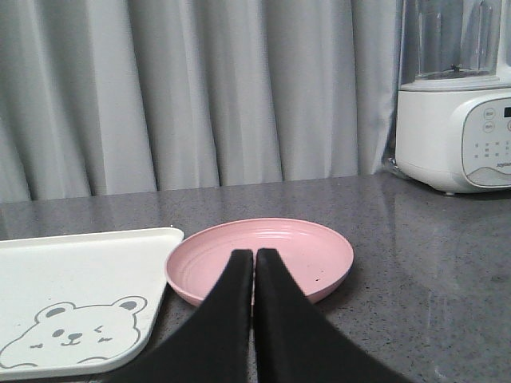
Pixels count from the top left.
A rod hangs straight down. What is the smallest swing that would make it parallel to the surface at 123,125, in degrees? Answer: about 1 deg
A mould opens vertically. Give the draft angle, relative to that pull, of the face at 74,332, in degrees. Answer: about 89 deg
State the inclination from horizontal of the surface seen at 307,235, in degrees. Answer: about 39 deg
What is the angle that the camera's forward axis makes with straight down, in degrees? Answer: about 74 deg
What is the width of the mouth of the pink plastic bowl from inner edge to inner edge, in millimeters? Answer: about 184 millimetres
